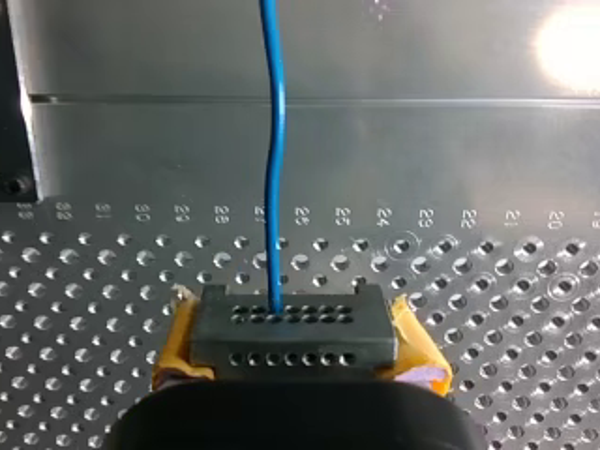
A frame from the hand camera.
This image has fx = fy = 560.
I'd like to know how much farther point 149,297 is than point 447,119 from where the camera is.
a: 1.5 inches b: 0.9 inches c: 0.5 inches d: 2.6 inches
a

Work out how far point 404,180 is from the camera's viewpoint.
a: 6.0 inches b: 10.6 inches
b

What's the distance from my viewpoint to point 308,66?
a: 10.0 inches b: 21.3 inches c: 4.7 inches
a

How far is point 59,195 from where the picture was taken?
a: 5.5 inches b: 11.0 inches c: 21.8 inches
b

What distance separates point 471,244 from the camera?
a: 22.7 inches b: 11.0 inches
b

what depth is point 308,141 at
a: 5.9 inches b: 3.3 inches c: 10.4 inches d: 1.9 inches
c

